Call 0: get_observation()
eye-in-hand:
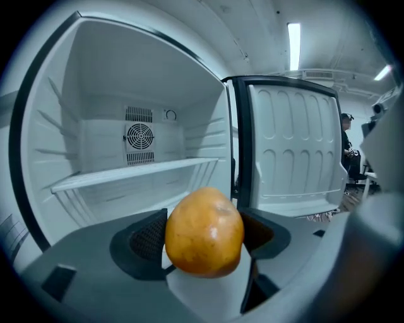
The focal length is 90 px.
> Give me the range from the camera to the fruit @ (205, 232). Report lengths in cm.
5.6
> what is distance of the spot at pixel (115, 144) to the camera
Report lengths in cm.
20.9
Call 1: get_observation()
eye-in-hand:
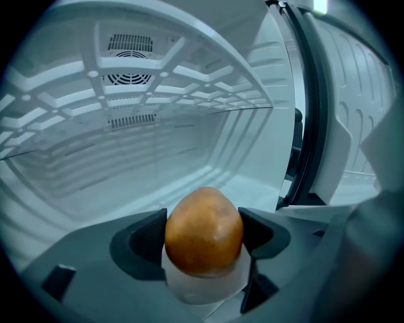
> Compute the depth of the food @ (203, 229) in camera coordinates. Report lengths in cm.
6.5
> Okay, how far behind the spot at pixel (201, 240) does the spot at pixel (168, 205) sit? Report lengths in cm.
10.5
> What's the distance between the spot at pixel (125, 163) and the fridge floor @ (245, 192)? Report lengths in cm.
23.6
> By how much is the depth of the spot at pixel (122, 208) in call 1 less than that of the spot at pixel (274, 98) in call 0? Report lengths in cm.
7.0
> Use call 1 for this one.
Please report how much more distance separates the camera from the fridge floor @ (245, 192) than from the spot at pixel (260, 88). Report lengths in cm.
11.9
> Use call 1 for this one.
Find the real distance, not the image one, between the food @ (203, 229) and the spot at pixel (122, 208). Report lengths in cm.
17.5
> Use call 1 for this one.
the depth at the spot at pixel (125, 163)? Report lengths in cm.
13.8
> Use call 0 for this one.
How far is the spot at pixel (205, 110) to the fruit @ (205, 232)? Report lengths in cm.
33.4
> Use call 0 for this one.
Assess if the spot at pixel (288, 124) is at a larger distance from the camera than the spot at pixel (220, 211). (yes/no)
yes
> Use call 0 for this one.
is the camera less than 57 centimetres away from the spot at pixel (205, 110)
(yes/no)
yes
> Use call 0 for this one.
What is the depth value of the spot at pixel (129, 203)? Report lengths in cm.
23.7
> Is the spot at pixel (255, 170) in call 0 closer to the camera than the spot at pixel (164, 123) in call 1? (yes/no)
no
